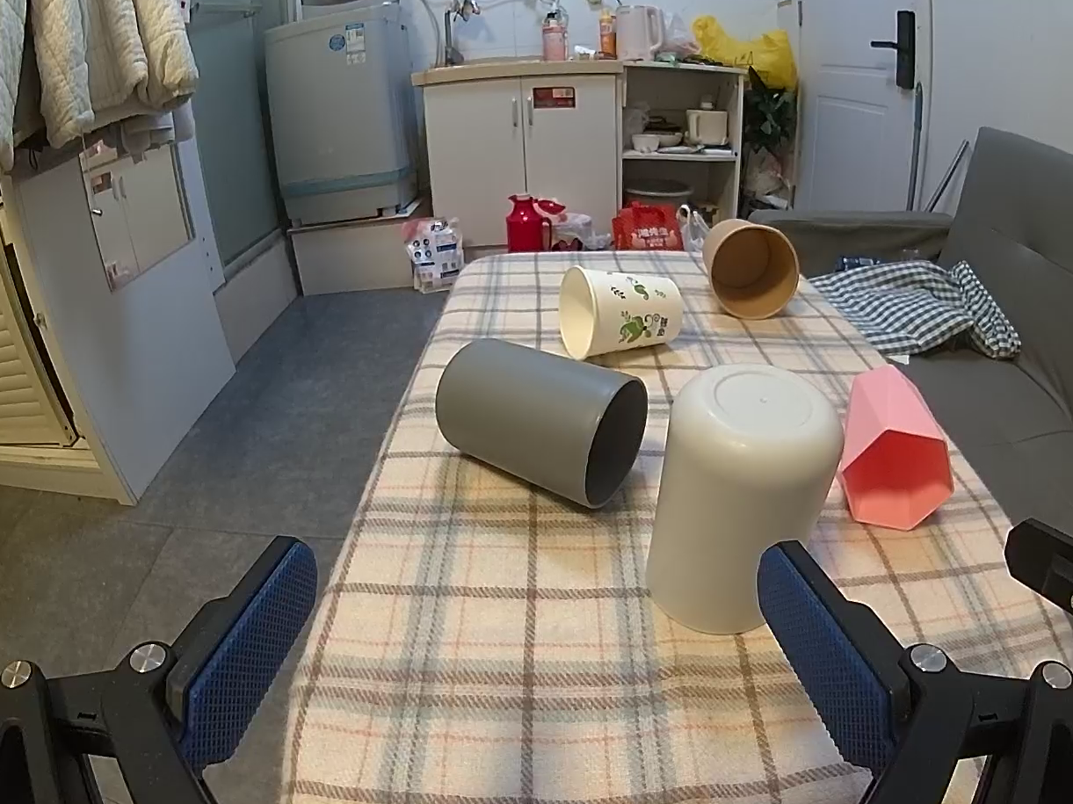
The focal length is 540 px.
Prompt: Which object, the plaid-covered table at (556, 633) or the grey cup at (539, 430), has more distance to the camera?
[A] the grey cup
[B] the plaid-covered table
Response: A

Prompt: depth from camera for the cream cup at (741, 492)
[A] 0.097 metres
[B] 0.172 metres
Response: B

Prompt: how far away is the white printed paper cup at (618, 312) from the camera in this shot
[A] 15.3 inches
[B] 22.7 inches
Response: A

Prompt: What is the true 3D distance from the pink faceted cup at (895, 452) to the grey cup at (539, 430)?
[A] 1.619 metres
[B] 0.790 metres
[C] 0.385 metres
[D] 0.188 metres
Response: D

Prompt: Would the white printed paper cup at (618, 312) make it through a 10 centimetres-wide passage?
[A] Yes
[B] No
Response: A

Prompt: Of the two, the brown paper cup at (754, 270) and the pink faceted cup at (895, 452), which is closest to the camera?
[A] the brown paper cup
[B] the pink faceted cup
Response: B

